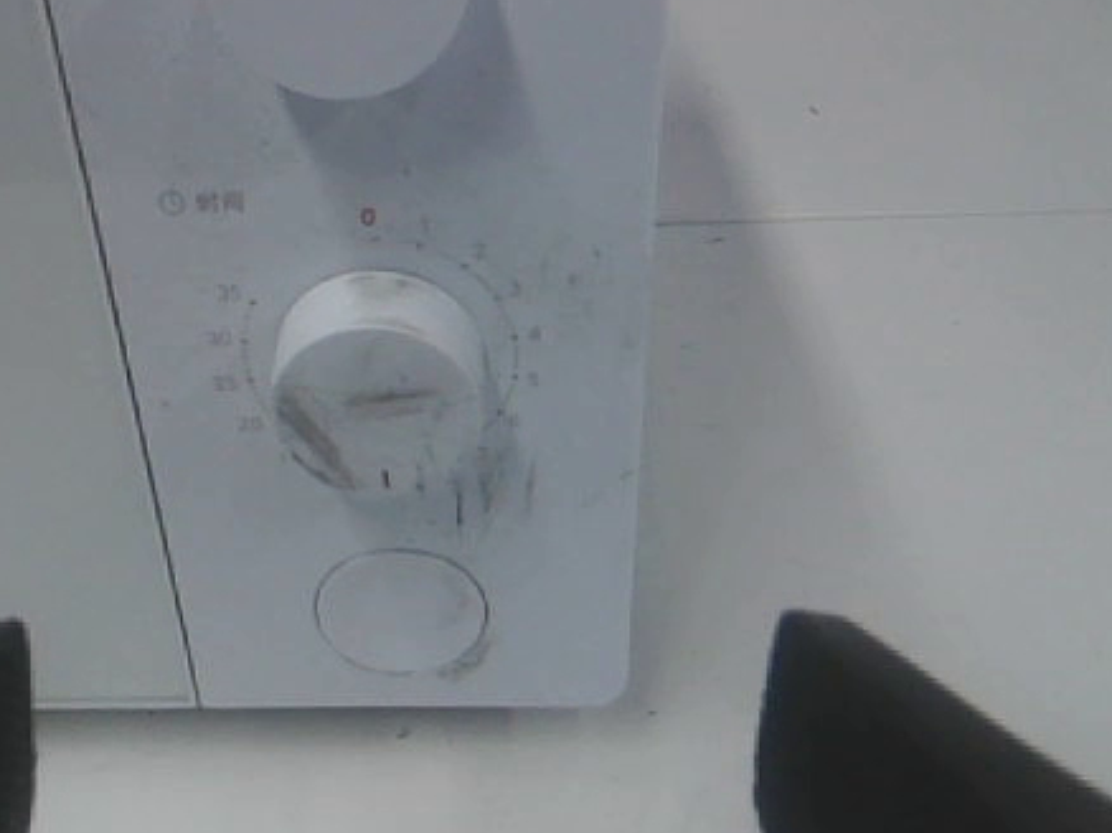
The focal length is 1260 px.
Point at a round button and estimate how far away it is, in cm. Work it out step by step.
Location: (399, 610)
Edge pixels: (318, 613), (486, 613)
Size in the image = 486 − 318 = 168 px
True size ≈ 3.4 cm
Distance from the camera = focal length × true size / size in the image = 1260 × 3.4 / 168 = 25.5 cm
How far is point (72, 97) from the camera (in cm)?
20.0
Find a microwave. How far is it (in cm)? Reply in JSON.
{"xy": [123, 217], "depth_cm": 21.1}
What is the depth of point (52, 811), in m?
0.28
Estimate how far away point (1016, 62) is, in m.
0.60
